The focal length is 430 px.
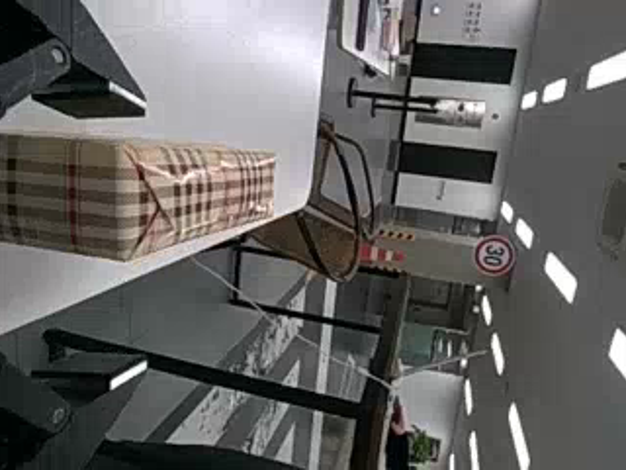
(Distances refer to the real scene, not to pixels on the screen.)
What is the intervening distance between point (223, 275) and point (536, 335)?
15.933ft

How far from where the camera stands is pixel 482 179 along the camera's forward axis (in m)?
9.742

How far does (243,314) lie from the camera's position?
2843mm

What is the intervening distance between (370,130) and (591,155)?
3171 mm

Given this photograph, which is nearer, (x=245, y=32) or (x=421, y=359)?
(x=245, y=32)

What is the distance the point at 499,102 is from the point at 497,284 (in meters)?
4.185

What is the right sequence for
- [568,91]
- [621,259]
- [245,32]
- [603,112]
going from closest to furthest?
[245,32]
[621,259]
[603,112]
[568,91]

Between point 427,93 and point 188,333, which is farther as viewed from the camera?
point 427,93

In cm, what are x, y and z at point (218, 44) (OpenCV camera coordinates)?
(-8.1, -16.3, 36.5)

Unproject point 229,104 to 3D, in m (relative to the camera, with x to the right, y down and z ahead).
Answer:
(-0.077, -0.122, 0.401)

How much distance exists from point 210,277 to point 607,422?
3.510m

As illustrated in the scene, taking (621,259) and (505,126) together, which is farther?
(505,126)

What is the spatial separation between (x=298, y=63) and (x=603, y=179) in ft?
15.797

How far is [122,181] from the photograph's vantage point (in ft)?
0.435

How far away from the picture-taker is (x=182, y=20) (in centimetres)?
31.6

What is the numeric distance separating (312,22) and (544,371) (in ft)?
18.938

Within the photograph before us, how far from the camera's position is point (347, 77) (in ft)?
15.601

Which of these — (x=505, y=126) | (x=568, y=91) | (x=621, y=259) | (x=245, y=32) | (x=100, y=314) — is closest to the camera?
(x=245, y=32)

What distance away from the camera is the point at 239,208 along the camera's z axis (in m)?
0.179

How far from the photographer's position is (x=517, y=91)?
911.1 centimetres

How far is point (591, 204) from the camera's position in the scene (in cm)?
445.9

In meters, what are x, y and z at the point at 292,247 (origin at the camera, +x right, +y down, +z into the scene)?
(-0.075, 0.048, 1.604)

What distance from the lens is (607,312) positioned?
371.0 centimetres
